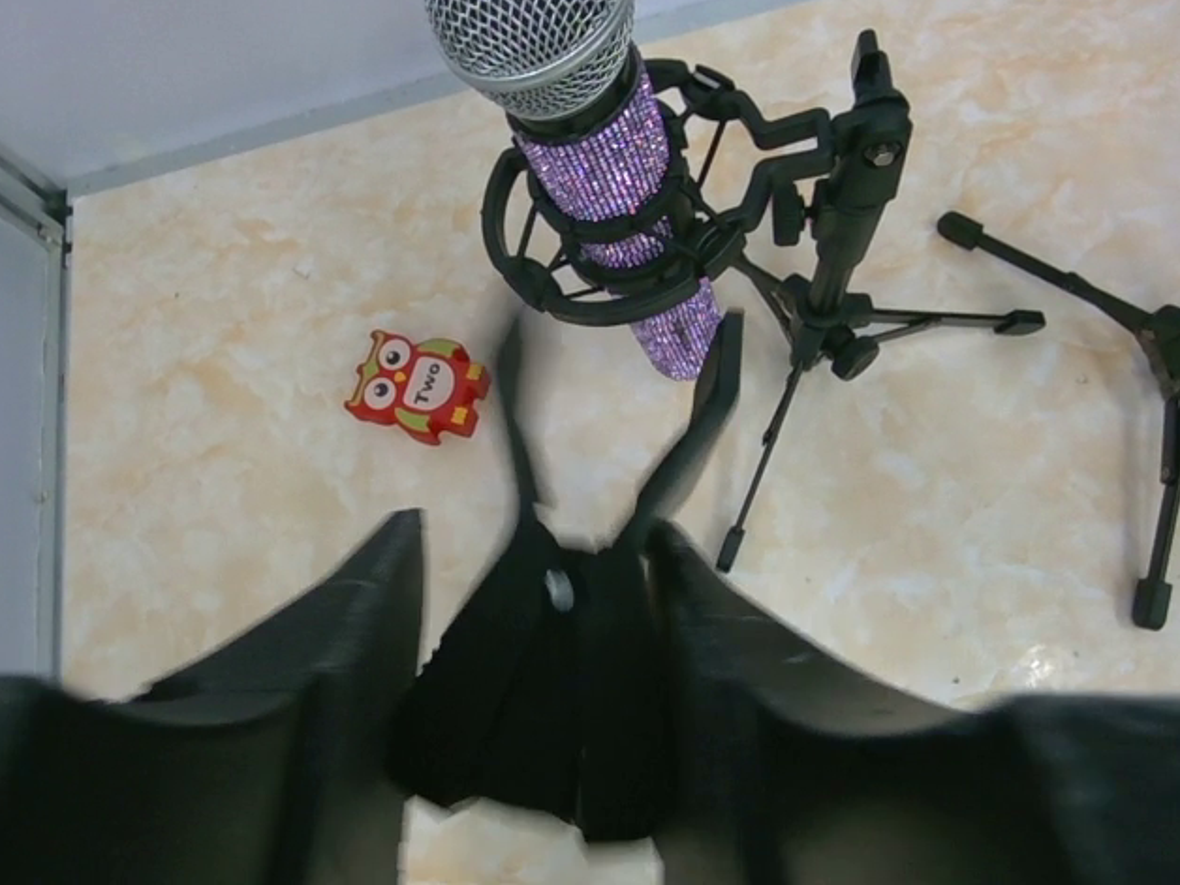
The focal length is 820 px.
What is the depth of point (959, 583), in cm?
37.4
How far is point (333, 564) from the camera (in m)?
0.43
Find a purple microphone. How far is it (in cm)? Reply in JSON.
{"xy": [534, 38], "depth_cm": 18.3}
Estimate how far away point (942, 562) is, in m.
0.38
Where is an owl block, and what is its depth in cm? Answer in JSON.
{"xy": [423, 382], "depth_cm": 43.4}
